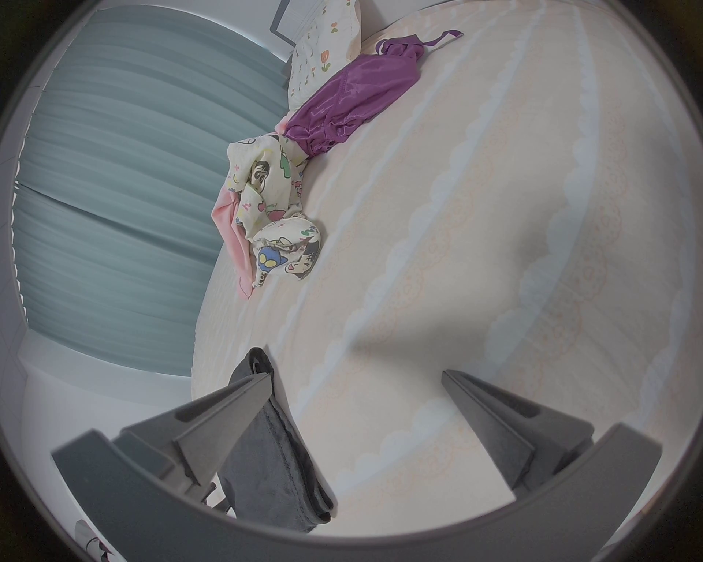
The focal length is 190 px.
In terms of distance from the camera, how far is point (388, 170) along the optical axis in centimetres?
15.4

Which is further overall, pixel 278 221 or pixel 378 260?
pixel 278 221

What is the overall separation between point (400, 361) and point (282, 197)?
0.817 feet

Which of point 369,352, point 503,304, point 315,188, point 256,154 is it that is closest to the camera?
point 503,304

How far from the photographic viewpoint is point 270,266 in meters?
0.21

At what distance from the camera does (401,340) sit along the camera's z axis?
4.19 inches

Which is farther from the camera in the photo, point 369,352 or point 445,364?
point 369,352

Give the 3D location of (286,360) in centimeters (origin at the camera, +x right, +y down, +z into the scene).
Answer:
(-6.8, 8.3, 18.5)

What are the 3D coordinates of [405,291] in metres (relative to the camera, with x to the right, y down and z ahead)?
(0.033, 0.006, 0.113)

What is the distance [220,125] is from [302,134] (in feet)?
4.38

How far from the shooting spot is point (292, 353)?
0.589ft

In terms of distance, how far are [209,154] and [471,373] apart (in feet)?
5.38

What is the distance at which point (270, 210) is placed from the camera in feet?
0.77

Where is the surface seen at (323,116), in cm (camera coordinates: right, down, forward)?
(-3.8, -22.9, 21.1)

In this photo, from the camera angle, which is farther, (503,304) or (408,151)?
(408,151)

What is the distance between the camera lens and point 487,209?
0.287 ft

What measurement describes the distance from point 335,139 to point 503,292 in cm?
28.9

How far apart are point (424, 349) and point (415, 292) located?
3.3 cm

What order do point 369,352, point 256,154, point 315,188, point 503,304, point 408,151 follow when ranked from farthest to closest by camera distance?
point 315,188, point 256,154, point 408,151, point 369,352, point 503,304

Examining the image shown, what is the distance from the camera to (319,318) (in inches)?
6.49

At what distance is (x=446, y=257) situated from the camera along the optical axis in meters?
0.10

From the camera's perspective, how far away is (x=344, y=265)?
0.16 m

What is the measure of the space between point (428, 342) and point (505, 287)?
1.88 inches
